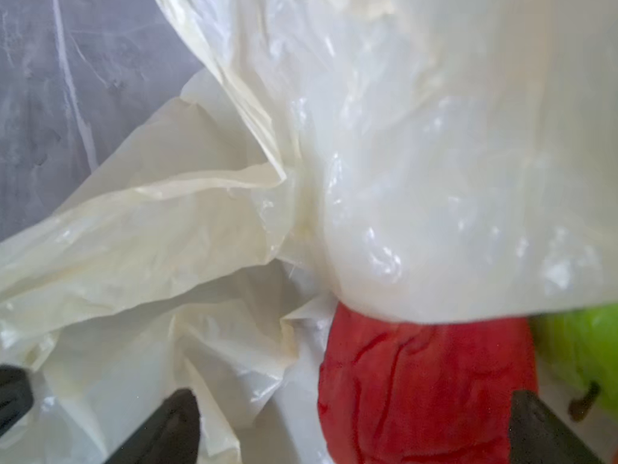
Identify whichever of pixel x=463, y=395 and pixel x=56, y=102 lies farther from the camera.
pixel x=56, y=102
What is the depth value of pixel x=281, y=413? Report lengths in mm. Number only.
170
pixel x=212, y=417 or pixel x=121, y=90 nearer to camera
pixel x=212, y=417
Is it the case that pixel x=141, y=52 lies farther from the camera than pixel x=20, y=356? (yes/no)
yes
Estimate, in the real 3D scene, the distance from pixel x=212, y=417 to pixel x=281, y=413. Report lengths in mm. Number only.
26
